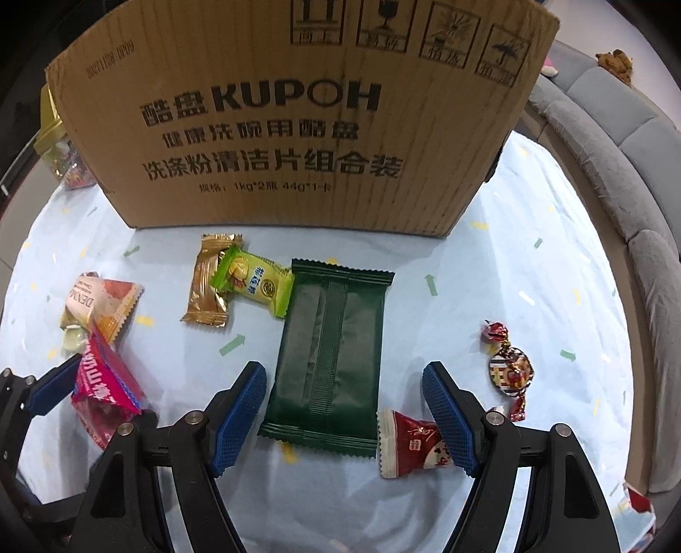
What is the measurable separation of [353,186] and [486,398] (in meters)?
0.131

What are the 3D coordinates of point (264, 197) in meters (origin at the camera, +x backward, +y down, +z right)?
(-0.129, -0.051, -0.043)

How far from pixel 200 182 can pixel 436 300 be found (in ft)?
0.475

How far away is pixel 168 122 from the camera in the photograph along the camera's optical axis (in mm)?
77

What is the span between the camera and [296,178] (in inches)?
4.59

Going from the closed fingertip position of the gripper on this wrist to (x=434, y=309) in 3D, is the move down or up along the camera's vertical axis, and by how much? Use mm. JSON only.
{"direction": "up", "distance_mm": 27}

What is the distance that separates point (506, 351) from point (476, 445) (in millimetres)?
74

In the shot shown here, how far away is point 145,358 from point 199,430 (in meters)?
0.083

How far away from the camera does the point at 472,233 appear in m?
0.166

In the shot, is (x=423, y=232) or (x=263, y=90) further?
(x=423, y=232)

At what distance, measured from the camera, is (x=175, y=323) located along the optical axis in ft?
0.410

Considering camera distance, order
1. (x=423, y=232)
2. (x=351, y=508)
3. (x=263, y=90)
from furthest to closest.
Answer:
(x=423, y=232)
(x=351, y=508)
(x=263, y=90)

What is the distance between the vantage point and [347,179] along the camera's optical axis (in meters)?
0.117

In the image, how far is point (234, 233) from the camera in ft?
0.495

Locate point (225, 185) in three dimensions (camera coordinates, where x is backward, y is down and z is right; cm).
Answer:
(-11.8, -5.6, -6.2)

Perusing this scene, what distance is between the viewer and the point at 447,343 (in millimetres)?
132

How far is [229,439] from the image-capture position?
71 millimetres

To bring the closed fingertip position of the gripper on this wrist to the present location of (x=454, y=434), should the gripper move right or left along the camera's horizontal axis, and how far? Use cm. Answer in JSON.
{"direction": "right", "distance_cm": 3.7}

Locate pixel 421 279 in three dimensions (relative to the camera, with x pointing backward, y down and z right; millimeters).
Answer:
(-147, -8, 44)

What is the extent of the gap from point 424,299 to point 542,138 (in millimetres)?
1262

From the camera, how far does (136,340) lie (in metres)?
0.118

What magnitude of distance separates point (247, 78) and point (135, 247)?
0.146m

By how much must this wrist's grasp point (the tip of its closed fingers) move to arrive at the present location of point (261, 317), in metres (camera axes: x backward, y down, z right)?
(-0.002, -0.024, -0.044)

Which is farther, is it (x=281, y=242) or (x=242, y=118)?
(x=281, y=242)

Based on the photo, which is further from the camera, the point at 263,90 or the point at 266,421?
the point at 266,421

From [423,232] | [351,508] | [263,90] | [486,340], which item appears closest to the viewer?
[263,90]

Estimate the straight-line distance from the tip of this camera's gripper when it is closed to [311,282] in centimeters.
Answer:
4.5
